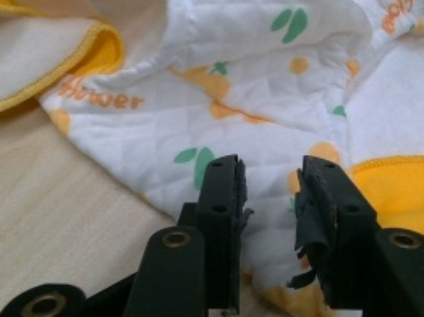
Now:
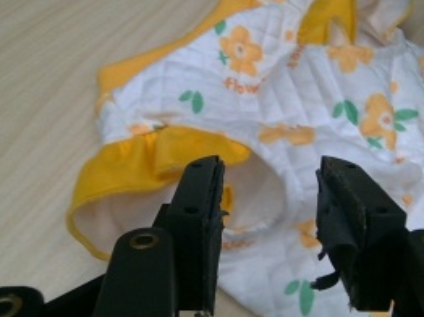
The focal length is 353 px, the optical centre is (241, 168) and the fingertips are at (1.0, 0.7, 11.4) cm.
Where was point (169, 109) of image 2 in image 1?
out of view
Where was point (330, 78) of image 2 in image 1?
out of view
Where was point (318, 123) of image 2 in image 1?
out of view
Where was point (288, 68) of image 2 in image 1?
out of view
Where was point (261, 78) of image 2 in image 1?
out of view
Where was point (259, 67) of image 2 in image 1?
out of view
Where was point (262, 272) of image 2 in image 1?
[151, 139]
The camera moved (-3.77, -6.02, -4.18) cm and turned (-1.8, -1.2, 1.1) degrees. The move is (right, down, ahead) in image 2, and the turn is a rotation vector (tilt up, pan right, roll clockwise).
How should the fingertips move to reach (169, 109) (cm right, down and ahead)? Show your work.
Same point in image 1: out of view, so can't triangulate
Estimated depth ≈ 17.4 cm
Right of the camera = (x - centre x) * depth / focal length = (169 - 241) * 17.4 / 353 = -3.5 cm
Down from the camera = (y - centre y) * depth / focal length = (109 - 168) * 17.4 / 353 = -2.9 cm
From the fingertips = (right, down, depth) - fingertips = (-3.5, -2.9, 17.4) - (1.0, 0.7, 11.4) = (-4.5, -3.6, 6.0) cm
Would closing now pinch that exact spot? no
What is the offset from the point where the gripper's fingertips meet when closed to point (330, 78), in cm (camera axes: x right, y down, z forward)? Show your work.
Same point in image 1: out of view, so can't triangulate
Estimated depth ≈ 17.6 cm
Right of the camera = (x - centre x) * depth / focal length = (330 - 241) * 17.6 / 353 = 4.4 cm
Down from the camera = (y - centre y) * depth / focal length = (78 - 168) * 17.6 / 353 = -4.5 cm
From the fingertips = (right, down, depth) - fingertips = (4.4, -4.5, 17.6) - (1.0, 0.7, 11.4) = (3.4, -5.2, 6.2) cm
Would closing now pinch that exact spot? no
